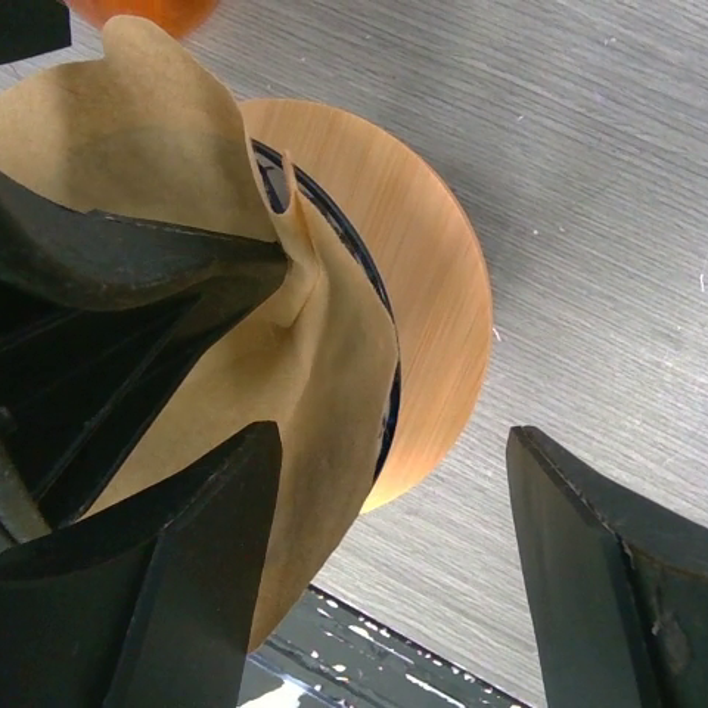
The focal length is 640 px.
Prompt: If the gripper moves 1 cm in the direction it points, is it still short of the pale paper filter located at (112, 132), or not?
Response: yes

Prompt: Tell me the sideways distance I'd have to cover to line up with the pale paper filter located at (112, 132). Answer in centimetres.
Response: Roughly 5.5 cm to the left for the pale paper filter located at (112, 132).

